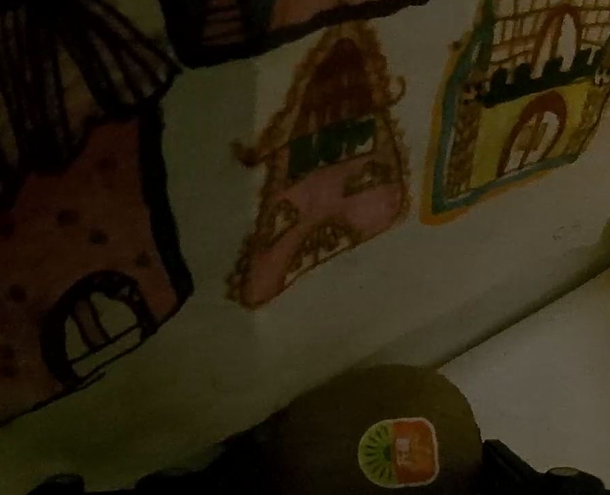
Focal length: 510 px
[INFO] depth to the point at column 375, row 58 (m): 0.091
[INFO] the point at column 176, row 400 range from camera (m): 0.115
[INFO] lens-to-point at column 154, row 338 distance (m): 0.100
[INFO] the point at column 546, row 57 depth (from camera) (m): 0.116
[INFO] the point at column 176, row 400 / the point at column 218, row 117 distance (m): 0.069
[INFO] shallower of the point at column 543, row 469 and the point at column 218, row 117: point at column 218, row 117
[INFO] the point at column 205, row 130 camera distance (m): 0.080
